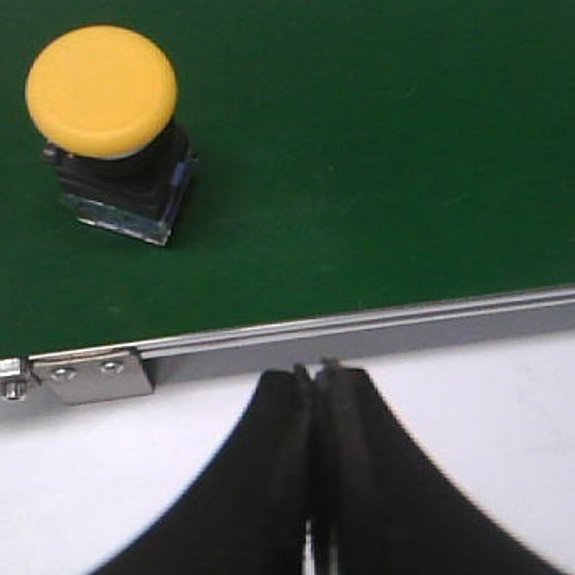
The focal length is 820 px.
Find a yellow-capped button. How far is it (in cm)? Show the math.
Position in the image: (101, 87)
Endpoints: (25, 91), (176, 91)
Size in the image = 176 - 25 = 151 px
Physical size ≈ 3.9 cm
Distance = focal length × physical size / size in the image = 820 × 3.9 / 151 = 21.2 cm
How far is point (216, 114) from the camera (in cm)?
29.8
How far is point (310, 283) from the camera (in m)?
0.277
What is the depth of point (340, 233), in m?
0.285
